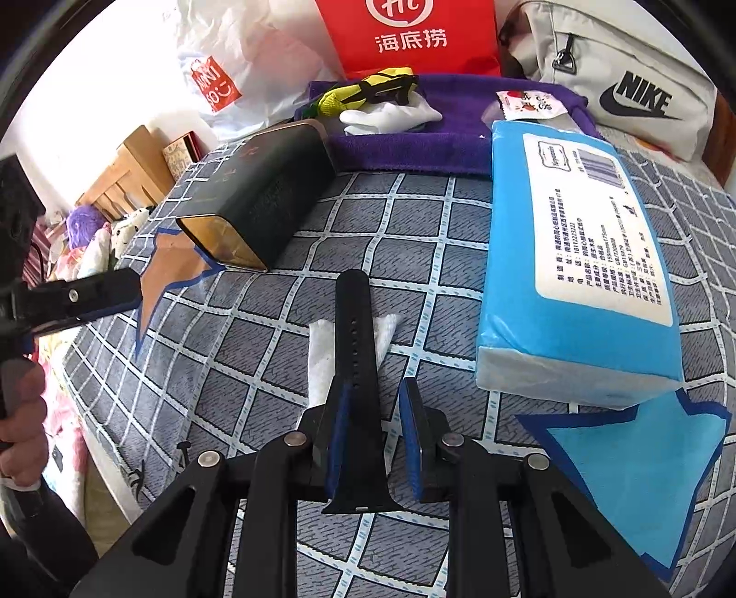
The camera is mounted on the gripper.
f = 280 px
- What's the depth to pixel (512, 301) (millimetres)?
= 84
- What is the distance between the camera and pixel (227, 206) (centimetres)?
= 14.9
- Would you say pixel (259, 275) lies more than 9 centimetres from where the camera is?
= Yes
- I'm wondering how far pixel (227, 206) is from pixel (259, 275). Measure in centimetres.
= 6.2
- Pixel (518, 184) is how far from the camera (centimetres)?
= 10.6
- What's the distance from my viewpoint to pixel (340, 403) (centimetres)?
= 9.7
